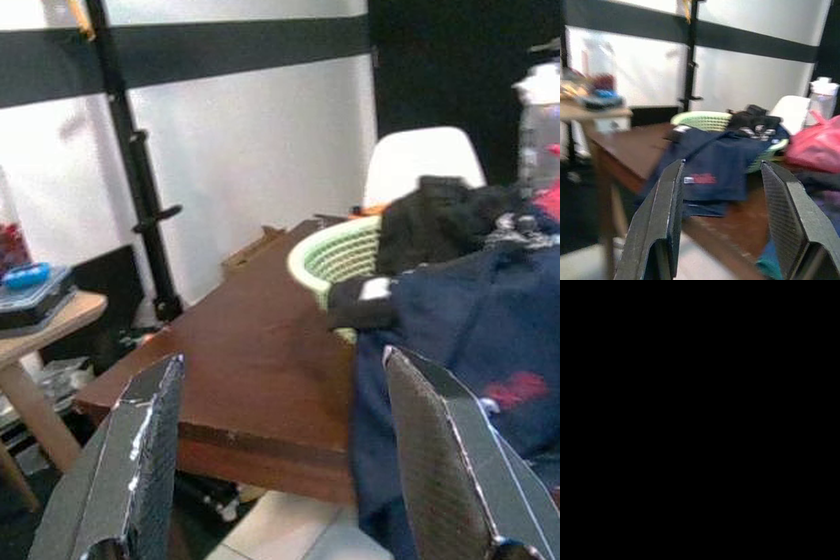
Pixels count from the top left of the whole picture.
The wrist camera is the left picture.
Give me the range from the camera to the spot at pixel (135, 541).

roughly 0.068 meters

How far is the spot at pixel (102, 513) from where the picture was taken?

roughly 0.070 meters

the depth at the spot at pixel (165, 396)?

roughly 0.092 meters

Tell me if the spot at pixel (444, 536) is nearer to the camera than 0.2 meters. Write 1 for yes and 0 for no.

1

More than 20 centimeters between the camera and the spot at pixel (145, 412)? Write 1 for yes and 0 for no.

0

